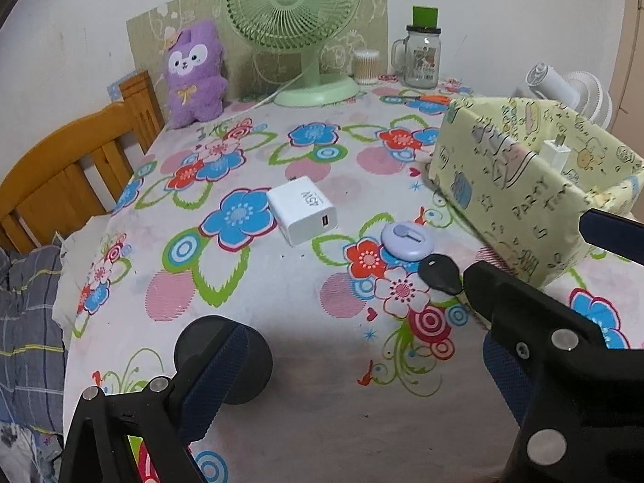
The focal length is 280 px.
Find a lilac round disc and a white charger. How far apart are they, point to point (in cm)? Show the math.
Lilac round disc: at (407, 239), depth ≈ 22.8 cm
White charger: at (303, 209), depth ≈ 23.1 cm
Difference in the image plane ≈ 8.9 cm
Depth difference = 23.1 - 22.8 = 0.3 cm
Distance = √(difference in the image plane² + depth difference²) = √(8.9² + 0.3²) = 8.9 cm
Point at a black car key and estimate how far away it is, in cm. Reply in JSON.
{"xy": [441, 275], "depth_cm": 20.8}
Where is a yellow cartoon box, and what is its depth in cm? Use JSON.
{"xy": [522, 193], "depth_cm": 17.1}
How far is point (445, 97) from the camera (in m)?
0.498
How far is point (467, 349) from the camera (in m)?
0.173
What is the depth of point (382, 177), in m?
0.302
